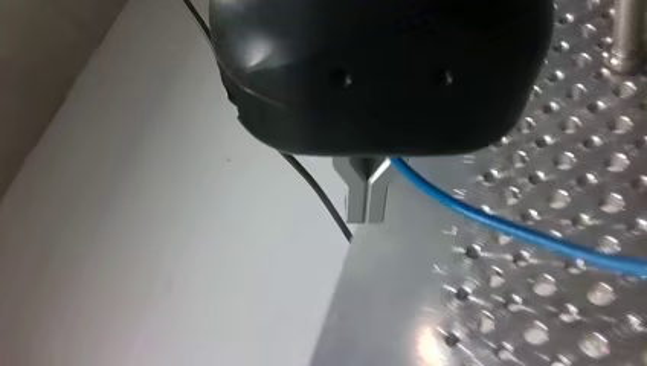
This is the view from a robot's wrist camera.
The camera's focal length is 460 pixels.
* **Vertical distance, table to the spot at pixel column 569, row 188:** 0.0cm
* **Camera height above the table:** 20.0cm
